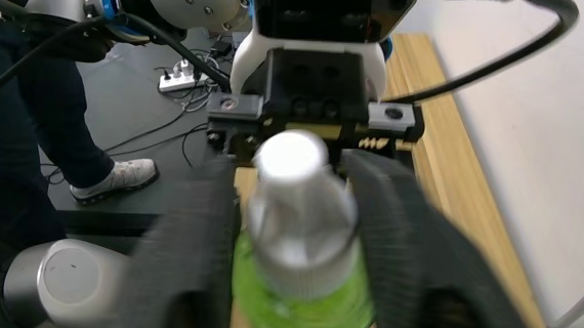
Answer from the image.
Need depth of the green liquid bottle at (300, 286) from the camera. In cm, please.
9.1 cm
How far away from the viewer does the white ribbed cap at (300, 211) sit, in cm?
8.3 cm
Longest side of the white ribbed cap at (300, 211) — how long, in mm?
39 mm
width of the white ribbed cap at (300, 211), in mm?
24 mm
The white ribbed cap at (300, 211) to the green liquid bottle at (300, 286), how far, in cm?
2.1 cm
